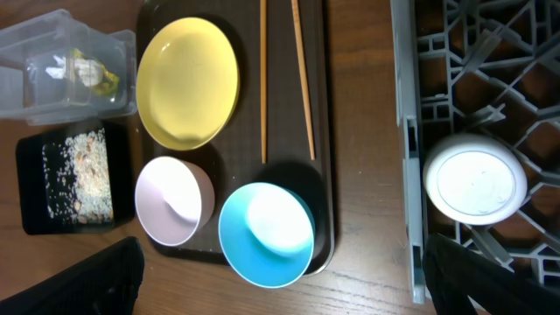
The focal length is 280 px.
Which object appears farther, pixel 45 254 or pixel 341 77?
pixel 45 254

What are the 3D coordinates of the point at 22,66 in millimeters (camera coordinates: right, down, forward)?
(-515, -182, 568)

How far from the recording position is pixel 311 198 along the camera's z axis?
34.1 cm

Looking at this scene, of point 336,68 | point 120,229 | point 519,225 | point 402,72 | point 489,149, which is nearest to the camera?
point 489,149

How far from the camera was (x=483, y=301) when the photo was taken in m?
0.069

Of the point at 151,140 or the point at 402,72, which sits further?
the point at 151,140

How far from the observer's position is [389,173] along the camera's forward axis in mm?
307

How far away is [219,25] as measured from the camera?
38.8 centimetres

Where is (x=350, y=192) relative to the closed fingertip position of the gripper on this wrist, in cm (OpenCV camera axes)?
(8.4, 0.7, 22.9)

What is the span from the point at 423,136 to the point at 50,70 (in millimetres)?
665

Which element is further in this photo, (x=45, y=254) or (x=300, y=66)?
(x=45, y=254)

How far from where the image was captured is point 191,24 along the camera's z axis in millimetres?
390

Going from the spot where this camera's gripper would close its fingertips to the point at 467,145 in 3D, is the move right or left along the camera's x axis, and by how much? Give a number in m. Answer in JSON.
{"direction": "right", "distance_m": 0.131}

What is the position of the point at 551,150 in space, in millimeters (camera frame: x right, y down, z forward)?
(240, -5, 247)

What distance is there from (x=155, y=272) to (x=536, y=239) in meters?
0.488

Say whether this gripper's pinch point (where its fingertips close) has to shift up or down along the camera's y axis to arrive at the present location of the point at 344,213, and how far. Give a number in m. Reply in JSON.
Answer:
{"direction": "down", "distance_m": 0.032}

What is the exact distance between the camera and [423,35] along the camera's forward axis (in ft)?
0.931

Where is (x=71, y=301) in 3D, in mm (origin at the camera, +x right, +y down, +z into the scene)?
(-47, 33, 65)

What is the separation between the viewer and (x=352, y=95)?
0.321m

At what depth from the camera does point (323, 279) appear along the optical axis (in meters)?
0.339

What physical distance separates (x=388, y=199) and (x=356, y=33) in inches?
7.39

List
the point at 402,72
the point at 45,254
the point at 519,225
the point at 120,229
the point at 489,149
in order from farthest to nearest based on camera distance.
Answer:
the point at 45,254 → the point at 120,229 → the point at 519,225 → the point at 402,72 → the point at 489,149

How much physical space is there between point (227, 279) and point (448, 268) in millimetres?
365

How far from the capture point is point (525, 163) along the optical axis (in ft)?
0.820

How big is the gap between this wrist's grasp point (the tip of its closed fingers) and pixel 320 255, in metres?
0.258

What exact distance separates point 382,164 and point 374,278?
0.129 m

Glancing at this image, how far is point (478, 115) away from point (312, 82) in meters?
0.170
